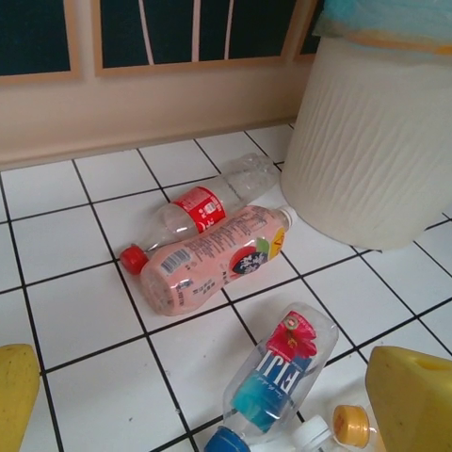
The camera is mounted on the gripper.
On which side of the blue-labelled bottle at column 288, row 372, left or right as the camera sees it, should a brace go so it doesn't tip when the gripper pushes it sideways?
right
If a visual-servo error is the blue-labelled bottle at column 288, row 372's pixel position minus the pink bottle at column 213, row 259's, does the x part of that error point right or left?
right
